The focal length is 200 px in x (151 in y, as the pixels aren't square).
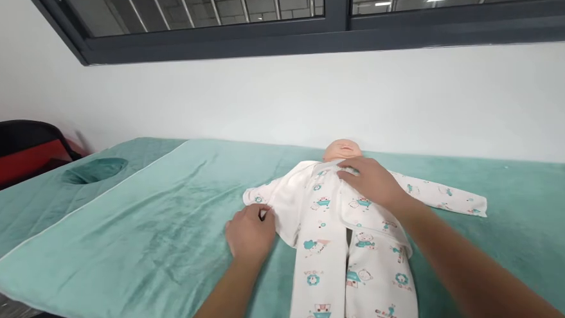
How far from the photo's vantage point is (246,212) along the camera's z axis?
0.400 meters

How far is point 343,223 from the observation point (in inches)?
12.33

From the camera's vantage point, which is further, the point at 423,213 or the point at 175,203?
the point at 175,203

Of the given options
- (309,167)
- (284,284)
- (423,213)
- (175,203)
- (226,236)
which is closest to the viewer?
(423,213)

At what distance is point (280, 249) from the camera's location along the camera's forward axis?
37.6 centimetres

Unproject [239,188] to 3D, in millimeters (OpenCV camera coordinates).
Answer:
(-103, 94, 533)

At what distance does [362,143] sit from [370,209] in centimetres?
42.3

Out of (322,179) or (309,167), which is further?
(309,167)

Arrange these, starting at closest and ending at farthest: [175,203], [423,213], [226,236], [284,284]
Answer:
[423,213] < [284,284] < [226,236] < [175,203]

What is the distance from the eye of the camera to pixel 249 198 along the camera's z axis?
0.474 metres

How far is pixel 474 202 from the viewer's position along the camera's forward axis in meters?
0.362

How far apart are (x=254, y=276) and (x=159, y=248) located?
201mm

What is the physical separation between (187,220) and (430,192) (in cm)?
51.4

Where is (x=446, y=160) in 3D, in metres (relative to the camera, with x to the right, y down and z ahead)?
(0.479, 0.005, 0.536)

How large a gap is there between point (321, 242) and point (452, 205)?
281 mm

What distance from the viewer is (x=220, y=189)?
0.542 meters

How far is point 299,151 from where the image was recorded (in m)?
0.660

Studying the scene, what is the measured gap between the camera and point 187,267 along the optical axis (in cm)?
37.8

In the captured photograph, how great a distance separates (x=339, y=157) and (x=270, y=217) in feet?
0.760

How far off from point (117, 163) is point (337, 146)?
784 millimetres

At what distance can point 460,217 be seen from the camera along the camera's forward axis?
350 mm

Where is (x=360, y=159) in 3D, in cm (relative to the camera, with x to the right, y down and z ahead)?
(15.1, 0.1, 37.7)
